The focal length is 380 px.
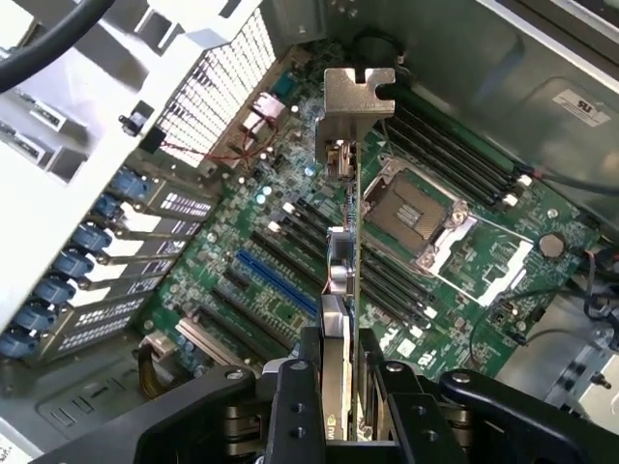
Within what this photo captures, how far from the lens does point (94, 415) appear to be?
0.246m

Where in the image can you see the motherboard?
[242, 243]

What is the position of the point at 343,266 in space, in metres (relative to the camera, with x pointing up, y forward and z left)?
(-0.012, 0.156, -0.014)

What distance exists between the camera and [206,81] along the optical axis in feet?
0.798

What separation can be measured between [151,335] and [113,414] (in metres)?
0.084

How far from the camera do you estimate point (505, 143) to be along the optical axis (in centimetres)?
31.4

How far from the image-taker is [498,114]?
28.6 cm

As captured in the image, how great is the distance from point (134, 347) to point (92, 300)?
0.100 meters

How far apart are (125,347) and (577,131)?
381 mm

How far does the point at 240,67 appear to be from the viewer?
0.269m

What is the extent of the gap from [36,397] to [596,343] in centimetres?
42.1

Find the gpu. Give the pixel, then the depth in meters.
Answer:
(340,279), 0.155 meters

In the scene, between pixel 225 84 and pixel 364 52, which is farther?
pixel 364 52

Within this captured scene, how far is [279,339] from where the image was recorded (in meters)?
0.332

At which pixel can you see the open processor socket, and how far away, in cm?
(415, 217), 33.2 cm

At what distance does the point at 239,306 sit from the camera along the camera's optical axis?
33.6 centimetres

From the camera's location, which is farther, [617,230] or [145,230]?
[617,230]

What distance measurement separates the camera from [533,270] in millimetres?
323

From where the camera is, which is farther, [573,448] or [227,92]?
[227,92]

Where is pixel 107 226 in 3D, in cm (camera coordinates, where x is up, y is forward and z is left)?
(0.6, 23.9, 12.7)
